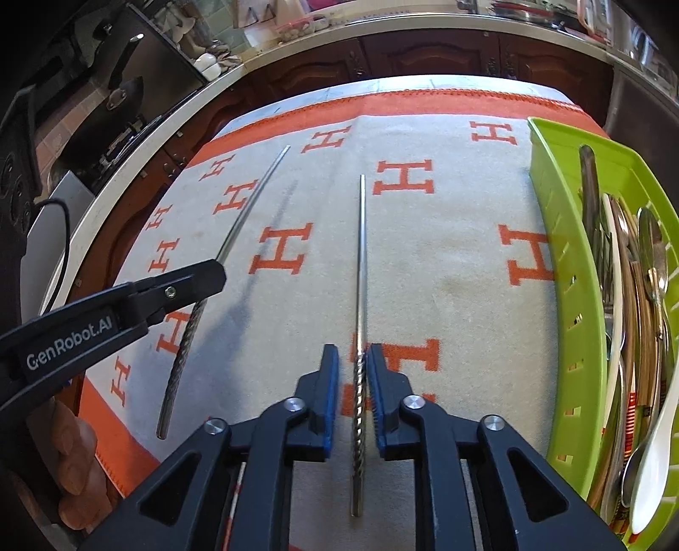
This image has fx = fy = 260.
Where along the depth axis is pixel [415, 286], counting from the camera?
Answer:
163 mm
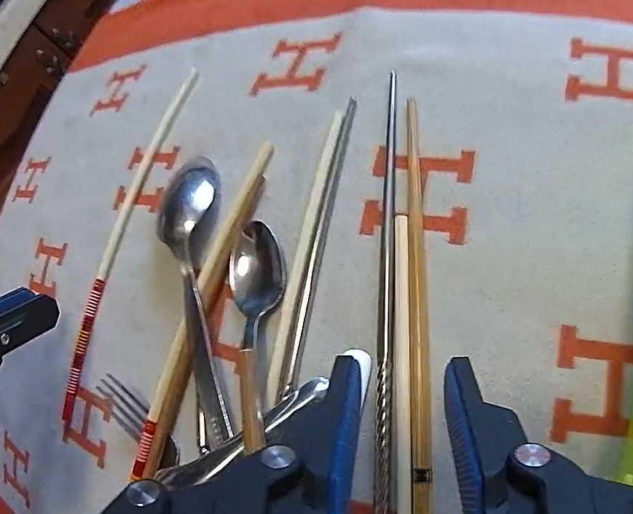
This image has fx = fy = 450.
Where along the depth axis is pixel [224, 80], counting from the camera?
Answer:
302 mm
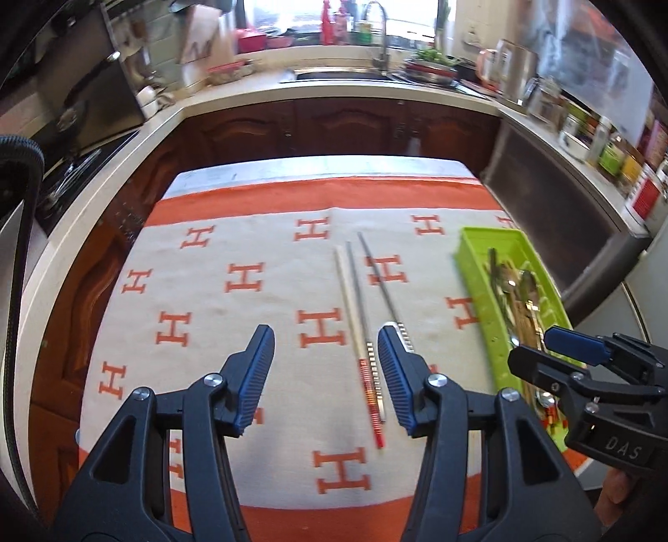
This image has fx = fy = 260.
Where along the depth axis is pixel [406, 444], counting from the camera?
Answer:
194 mm
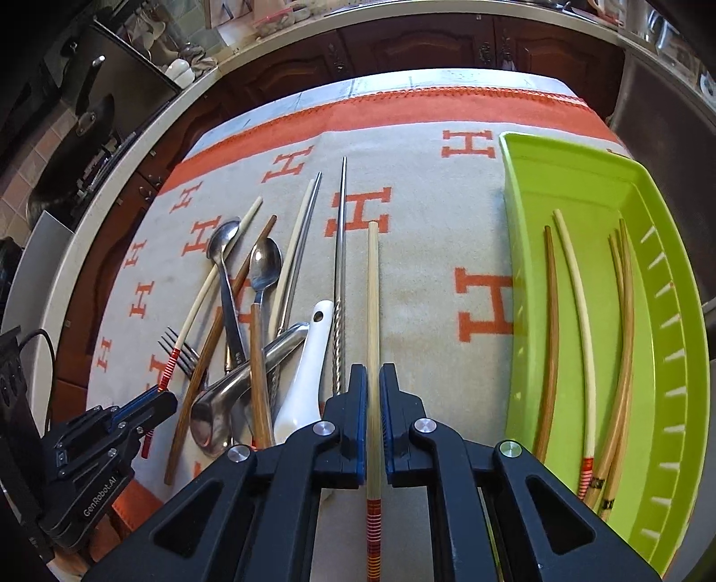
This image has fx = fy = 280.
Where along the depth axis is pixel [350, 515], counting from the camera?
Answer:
131 mm
